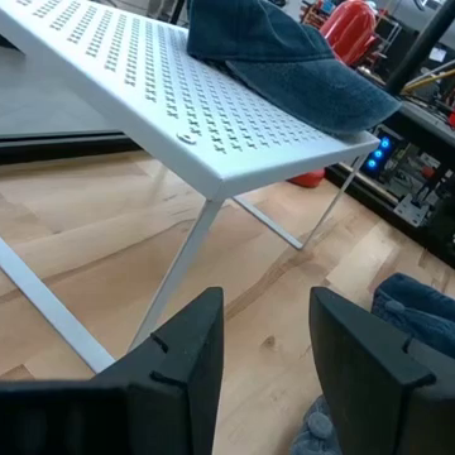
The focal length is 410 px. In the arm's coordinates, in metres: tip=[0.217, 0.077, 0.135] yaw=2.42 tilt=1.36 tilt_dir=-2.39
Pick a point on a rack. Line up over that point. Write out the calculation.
Rack: at (139, 76)
Going straight down, the gripper lands: below the picture
Gap right in the picture ≈ -0.064 m
Gap up in the picture ≈ 0.149 m
Picture right, in the arm's axes = (cos(yaw), sin(yaw)) = (cos(2.42), sin(2.42)) = (-0.751, 0.661)
Picture up, in the arm's axes = (-sin(yaw), cos(yaw)) = (-0.661, -0.751)
Move = gap right * picture right + gap up * picture up = -0.064 * (-0.751, 0.661) + 0.149 * (-0.661, -0.751) = (-0.050, -0.154) m
Target = tip + move = (0.217, 0.077) + (-0.050, -0.154) = (0.167, -0.077) m
Distance to move = sqrt((-0.050)^2 + (-0.154)^2) = 0.162 m
Lined up already (within 0.02 m)? 0.162 >= 0.02, so no
